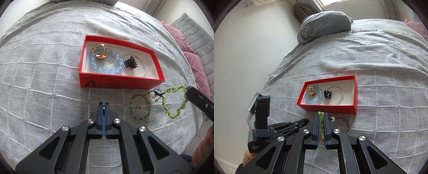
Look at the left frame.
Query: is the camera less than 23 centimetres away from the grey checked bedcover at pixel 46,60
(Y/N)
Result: Y
